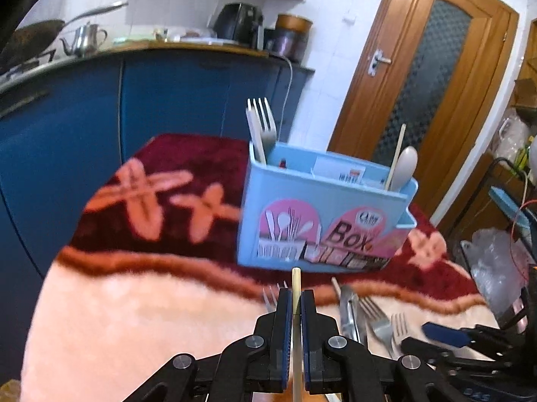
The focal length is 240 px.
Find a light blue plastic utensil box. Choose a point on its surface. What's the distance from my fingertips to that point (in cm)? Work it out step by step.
Where the fingertips would meet: pixel (298, 295), depth ≈ 13.1 cm
Light blue plastic utensil box: pixel (323, 210), depth ≈ 19.3 cm
Forward = object depth − fingertip depth = 19.3 − 13.1 = 6.2 cm
Right of the fingertips ≈ 2.0 cm
Down from the fingertips ≈ -5.5 cm
Distance = √(forward² + right² + down²) = √(6.2² + 2.0² + (-5.5)²) = 8.5 cm
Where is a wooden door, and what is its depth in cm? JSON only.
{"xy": [429, 63], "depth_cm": 92.2}
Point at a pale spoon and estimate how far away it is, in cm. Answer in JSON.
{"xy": [404, 165], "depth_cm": 24.6}
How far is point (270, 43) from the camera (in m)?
1.008
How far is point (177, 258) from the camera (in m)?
0.204
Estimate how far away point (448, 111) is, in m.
1.053
